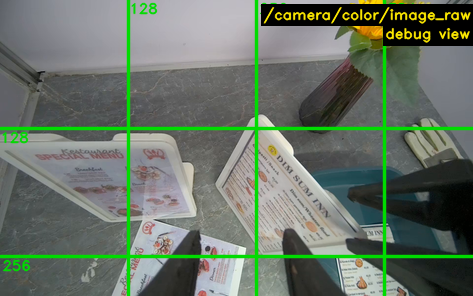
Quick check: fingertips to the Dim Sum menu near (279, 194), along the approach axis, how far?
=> 96 mm.
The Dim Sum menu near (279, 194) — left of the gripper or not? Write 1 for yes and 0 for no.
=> 0
